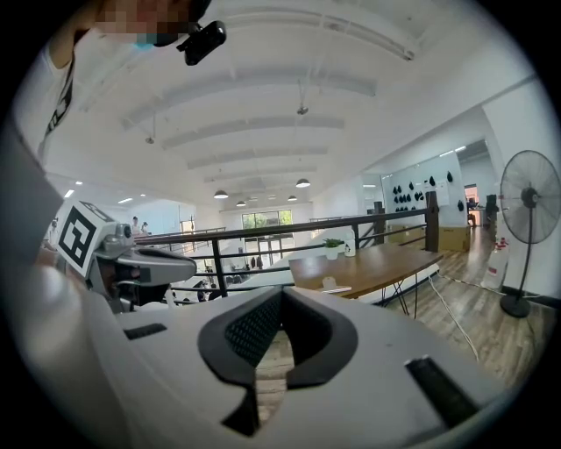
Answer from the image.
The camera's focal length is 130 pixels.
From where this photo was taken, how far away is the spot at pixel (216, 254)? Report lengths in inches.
Approximately 47.6 in.
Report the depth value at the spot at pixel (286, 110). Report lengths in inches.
108.6 in from the camera.
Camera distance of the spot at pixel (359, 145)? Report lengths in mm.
I'd say 2870 mm.
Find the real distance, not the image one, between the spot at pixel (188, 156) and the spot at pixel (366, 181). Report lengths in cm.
Estimated: 633.9 cm.
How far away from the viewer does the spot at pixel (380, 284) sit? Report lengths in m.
0.488 m.
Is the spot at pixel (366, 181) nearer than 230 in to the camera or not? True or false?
true
